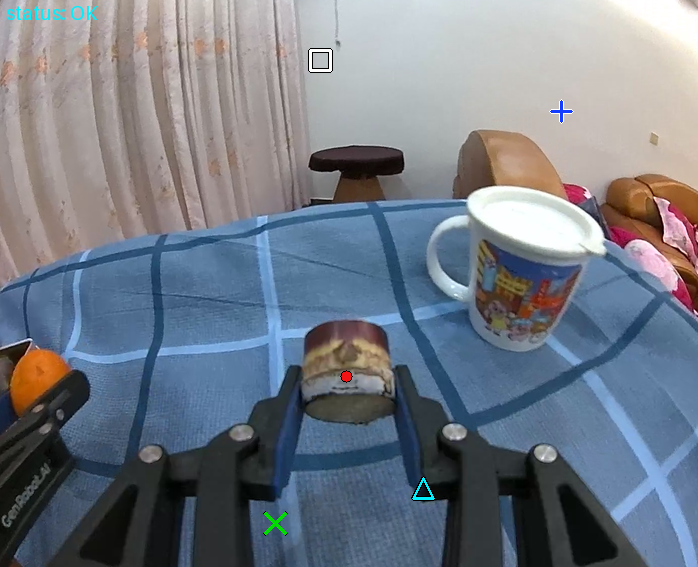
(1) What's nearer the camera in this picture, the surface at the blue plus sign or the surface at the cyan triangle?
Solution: The nearer to the camera, of the surface at the blue plus sign and the surface at the cyan triangle, is the surface at the cyan triangle.
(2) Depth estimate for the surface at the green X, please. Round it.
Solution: Looking through the camera, the surface at the green X is about 11 cm away.
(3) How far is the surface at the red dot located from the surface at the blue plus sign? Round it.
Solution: The straight-line distance between the surface at the red dot and the surface at the blue plus sign is 258 cm.
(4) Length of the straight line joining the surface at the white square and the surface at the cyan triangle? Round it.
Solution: The direct distance between the surface at the white square and the surface at the cyan triangle works out to 261 cm.
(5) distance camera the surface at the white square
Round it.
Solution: In this image, the depth of the surface at the white square is roughly 195 cm.
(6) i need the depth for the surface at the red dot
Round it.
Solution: The camera sees the surface at the red dot at a depth of 10 cm.
